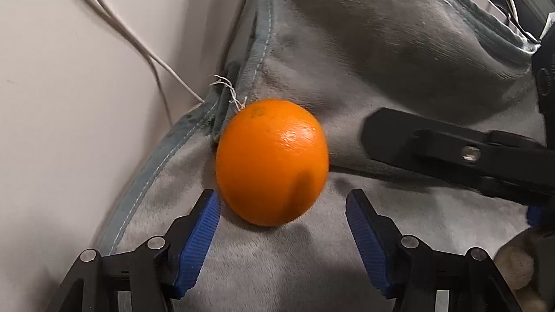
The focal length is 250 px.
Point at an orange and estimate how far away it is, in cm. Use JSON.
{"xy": [271, 153], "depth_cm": 11.5}
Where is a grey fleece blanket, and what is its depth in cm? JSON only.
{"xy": [361, 27], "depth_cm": 16.0}
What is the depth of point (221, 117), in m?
0.174
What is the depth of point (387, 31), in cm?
15.7
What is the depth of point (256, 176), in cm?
11.6
